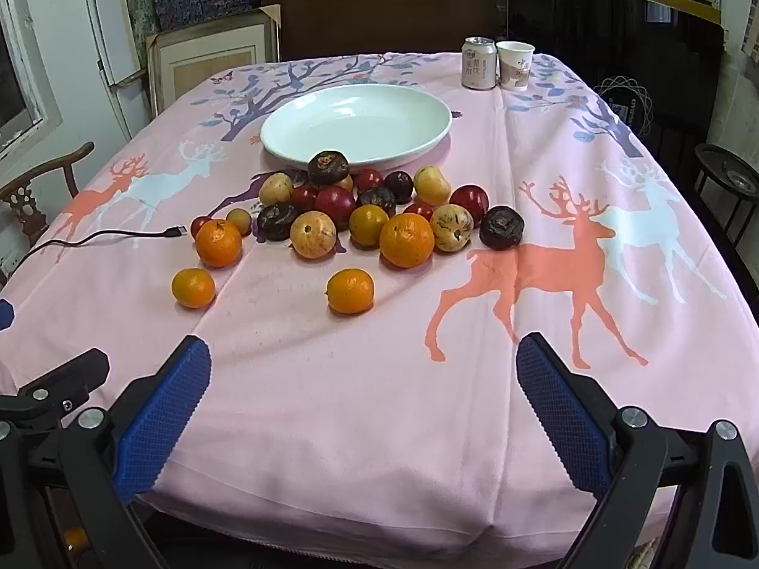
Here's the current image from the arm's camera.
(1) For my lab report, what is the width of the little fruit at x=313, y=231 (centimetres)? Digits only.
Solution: 4.2
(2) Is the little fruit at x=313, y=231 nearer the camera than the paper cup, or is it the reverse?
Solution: little fruit
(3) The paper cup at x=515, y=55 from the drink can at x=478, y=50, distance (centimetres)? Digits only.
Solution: 7.0
